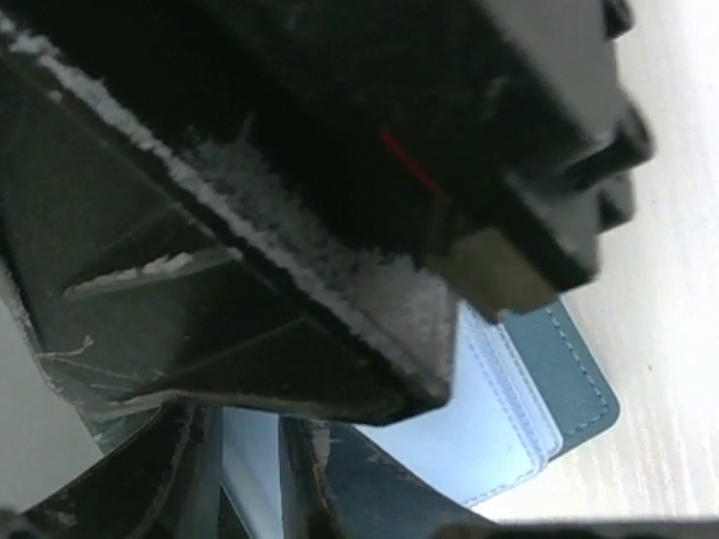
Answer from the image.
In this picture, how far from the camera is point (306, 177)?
Roughly 63 mm.
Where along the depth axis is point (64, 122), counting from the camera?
Roughly 67 mm.
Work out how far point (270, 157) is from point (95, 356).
Roughly 54 mm.
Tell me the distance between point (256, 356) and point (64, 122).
Roughly 32 mm.
